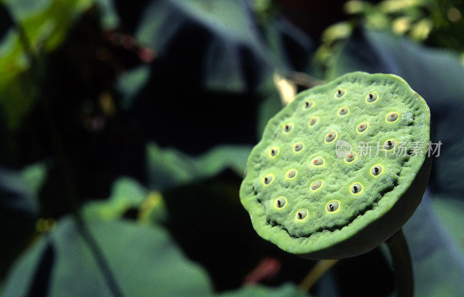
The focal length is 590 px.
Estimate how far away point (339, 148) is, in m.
0.284
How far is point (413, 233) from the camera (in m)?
0.422
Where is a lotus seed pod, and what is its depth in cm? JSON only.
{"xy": [339, 167], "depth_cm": 28.2}
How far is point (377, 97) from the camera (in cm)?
28.6
